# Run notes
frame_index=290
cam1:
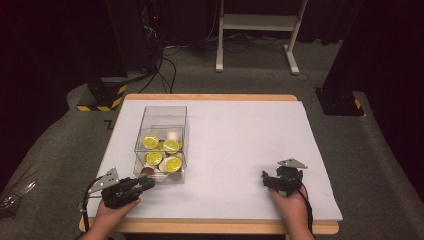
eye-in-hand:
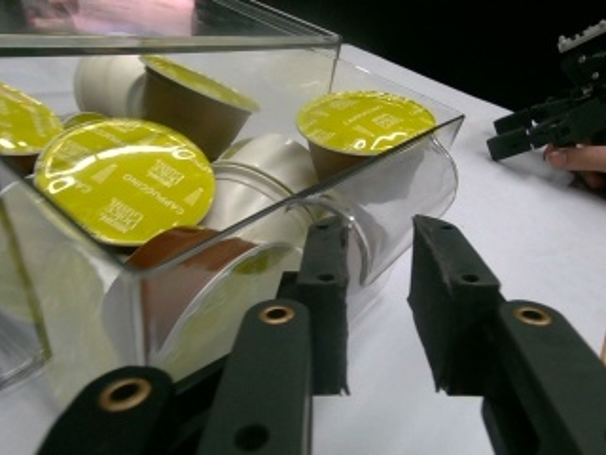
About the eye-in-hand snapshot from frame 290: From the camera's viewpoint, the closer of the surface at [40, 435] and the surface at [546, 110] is the surface at [40, 435].
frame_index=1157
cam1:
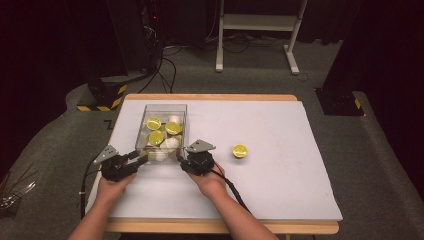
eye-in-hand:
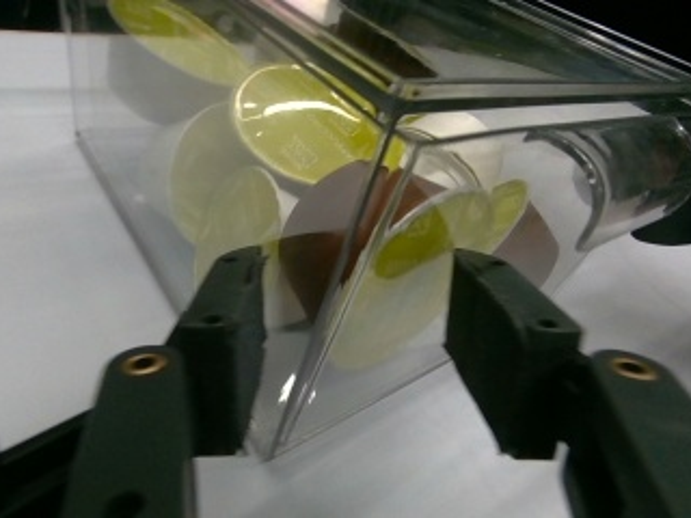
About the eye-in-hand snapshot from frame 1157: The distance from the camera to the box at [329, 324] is 8.7cm.
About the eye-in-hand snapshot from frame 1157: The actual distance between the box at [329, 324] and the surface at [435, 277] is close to 3.1cm.
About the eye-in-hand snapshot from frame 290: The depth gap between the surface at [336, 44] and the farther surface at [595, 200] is 20.3cm.
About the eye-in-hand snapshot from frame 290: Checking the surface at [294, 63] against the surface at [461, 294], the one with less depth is the surface at [461, 294].
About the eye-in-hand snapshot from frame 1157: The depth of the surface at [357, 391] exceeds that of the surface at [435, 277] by 3.0cm.
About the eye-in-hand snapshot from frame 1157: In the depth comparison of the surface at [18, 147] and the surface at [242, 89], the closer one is the surface at [242, 89].
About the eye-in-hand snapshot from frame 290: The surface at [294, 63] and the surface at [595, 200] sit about 36.3cm from each other.
